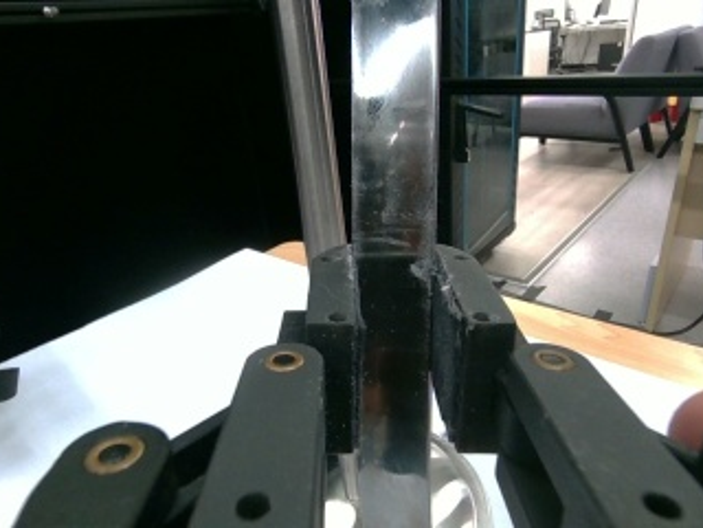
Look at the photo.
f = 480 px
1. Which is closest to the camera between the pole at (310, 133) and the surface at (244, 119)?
pole at (310, 133)
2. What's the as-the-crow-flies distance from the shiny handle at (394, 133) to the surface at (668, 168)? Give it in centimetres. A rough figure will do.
354
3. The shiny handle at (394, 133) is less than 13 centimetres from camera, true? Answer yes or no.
Yes.
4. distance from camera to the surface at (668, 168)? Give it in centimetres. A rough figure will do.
296
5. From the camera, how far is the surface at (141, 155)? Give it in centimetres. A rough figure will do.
113
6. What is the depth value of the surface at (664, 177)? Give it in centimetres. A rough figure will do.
281
